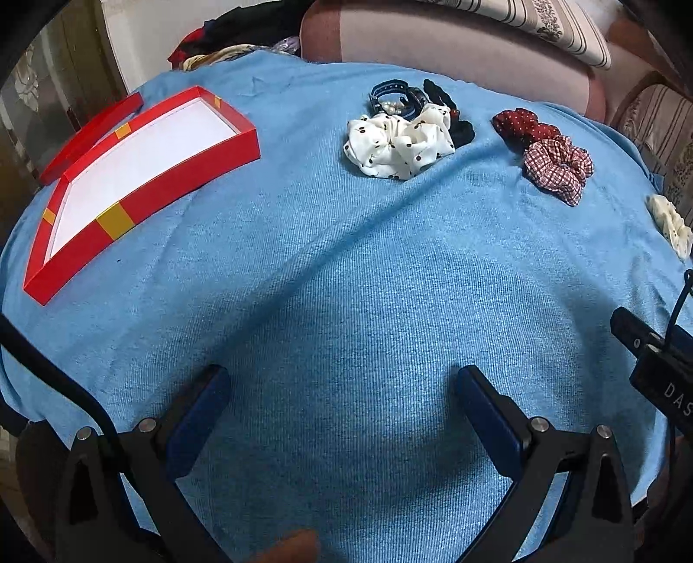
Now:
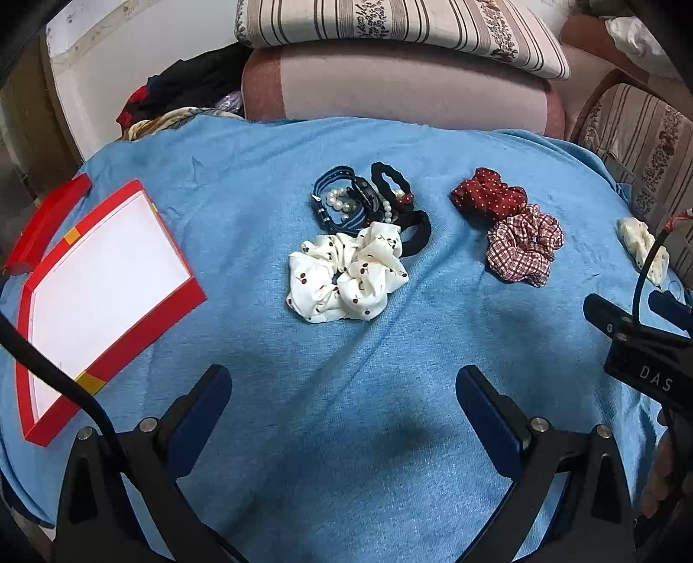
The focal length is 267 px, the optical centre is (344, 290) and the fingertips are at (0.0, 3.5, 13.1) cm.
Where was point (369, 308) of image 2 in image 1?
[420, 153]
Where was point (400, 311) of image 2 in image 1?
[446, 174]
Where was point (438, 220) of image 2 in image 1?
[481, 130]
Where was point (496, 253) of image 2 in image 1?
[532, 159]
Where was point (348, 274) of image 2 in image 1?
[401, 135]
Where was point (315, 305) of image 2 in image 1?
[369, 154]
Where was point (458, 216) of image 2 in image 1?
[498, 136]
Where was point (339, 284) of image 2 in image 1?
[393, 140]
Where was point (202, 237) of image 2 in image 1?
[262, 122]
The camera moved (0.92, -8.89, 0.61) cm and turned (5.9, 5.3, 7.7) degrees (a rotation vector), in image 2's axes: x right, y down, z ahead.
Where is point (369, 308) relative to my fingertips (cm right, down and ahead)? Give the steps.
Match in image 1: (420, 153)
Lens distortion: too large to triangulate
Depth by eye ≈ 15.9 cm
Right of the camera = (x − centre x) × depth ÷ focal length = (369 − 344) × 15.9 ÷ 267 = 1.5 cm
Down from the camera = (y − centre y) × depth ÷ focal length = (308 − 290) × 15.9 ÷ 267 = 1.1 cm
From the fingertips = (right, down, depth) − fingertips = (1.5, 1.1, 15.9) − (0.0, 3.5, 13.1) = (1.5, -2.4, 2.8) cm
Between the fingers? no
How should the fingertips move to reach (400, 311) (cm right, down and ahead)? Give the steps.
Match in image 1: (446, 174)
Lens distortion: too large to triangulate
Depth by eye ≈ 17.9 cm
Right of the camera = (x − centre x) × depth ÷ focal length = (400 − 344) × 17.9 ÷ 267 = 3.8 cm
Down from the camera = (y − centre y) × depth ÷ focal length = (311 − 290) × 17.9 ÷ 267 = 1.4 cm
From the fingertips = (right, down, depth) − fingertips = (3.8, 1.4, 17.9) − (0.0, 3.5, 13.1) = (3.8, -2.1, 4.8) cm
Between the fingers? no
